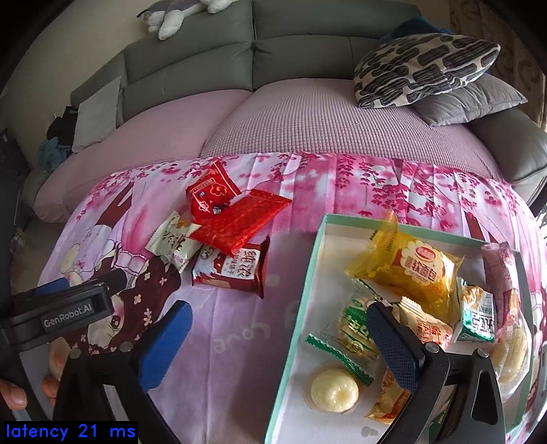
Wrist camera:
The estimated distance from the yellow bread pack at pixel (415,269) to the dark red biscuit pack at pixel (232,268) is 15.5 cm.
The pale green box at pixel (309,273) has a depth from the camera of 16.9 cm.
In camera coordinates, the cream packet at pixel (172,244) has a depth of 21.4 cm.
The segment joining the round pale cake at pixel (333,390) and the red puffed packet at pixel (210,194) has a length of 22.2 cm.
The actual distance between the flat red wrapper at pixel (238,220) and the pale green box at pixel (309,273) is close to 9.3 cm.
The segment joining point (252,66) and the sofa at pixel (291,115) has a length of 54.5 cm.
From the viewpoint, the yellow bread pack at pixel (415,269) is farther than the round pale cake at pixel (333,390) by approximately 3.0 cm.
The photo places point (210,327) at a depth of 17.8 cm.
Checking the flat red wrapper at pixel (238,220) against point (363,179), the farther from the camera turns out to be point (363,179).
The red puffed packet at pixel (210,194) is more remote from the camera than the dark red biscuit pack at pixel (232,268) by 4.1 cm.
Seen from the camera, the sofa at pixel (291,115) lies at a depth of 38.5 cm.
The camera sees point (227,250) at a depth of 18.4 cm.
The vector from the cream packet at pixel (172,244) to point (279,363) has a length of 16.6 cm.
